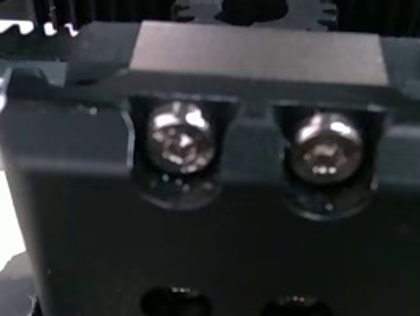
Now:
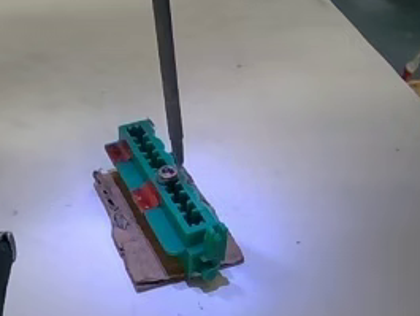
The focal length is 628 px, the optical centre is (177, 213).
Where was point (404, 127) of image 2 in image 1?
out of view
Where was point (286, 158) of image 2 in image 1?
out of view
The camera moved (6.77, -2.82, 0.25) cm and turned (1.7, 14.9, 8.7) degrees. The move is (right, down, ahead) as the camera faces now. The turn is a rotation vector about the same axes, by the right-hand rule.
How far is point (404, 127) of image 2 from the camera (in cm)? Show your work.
In image 1: out of view, so can't triangulate
Depth by eye ≈ 19.9 cm
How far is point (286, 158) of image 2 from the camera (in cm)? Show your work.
In image 1: out of view, so can't triangulate
Depth by eye ≈ 18.6 cm
